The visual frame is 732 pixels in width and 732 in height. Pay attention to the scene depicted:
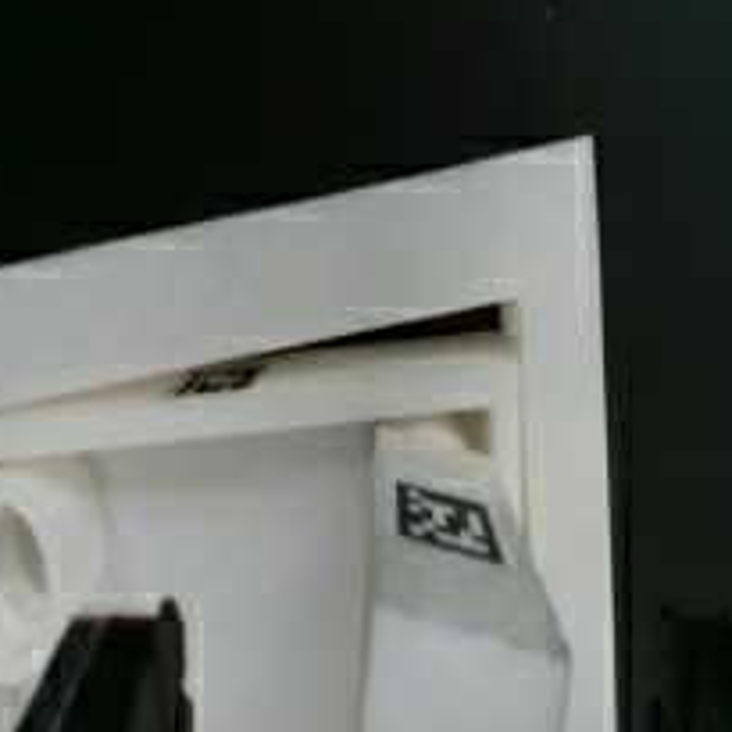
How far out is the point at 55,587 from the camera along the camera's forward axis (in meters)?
0.148

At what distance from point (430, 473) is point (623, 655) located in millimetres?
93

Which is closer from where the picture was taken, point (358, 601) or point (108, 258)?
point (108, 258)

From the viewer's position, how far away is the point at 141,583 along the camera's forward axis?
17.9cm

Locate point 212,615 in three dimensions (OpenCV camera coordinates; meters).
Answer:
(-0.048, 0.044, 0.179)

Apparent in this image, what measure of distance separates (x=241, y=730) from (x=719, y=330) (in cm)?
16.4

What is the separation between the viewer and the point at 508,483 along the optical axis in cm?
14.4

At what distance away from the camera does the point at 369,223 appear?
0.139m

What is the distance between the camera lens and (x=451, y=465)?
13.1cm

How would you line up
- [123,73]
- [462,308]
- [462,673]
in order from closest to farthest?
[462,673] < [462,308] < [123,73]

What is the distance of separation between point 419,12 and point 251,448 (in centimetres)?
8.8

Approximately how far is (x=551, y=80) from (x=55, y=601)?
15.7cm

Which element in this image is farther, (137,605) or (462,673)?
(137,605)

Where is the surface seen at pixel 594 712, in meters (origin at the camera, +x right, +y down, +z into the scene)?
(0.061, 0.052, 0.150)

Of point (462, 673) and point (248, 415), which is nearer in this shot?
point (462, 673)

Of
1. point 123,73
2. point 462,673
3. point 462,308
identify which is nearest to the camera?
point 462,673

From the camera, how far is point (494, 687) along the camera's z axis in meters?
0.081

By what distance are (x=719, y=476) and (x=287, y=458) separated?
13.3 centimetres

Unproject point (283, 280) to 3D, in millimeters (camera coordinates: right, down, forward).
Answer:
(-21, -12, 141)

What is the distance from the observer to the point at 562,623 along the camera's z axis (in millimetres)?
148

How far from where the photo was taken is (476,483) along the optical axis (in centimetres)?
12.6

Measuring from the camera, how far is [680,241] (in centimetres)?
16.5
